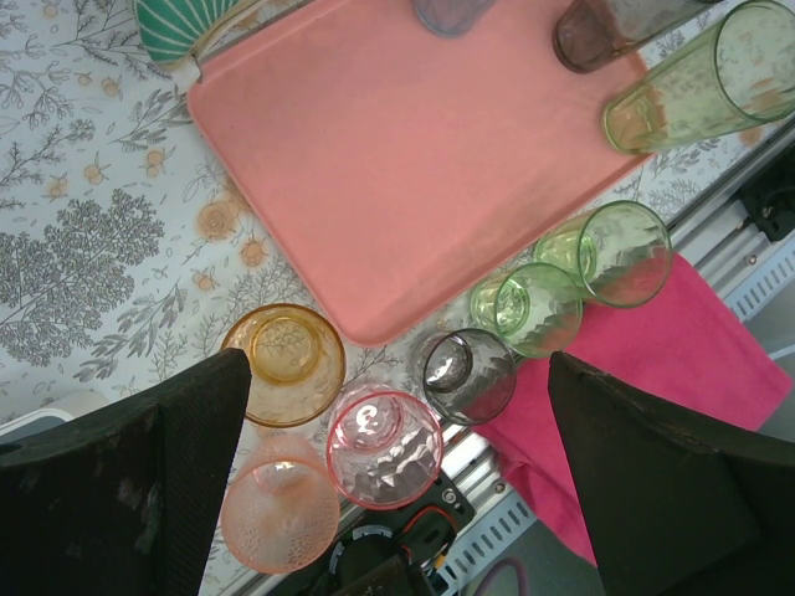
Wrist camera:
- For the shortest reach from an image edge to the magenta cloth at pixel (680, 347), should the arm enter from the right or left edge?
- Right.
- If someone blew on the magenta cloth at pixel (680, 347) from the side facing away from the middle of the photo, which way would it drift in the image, left or right?
- Left.
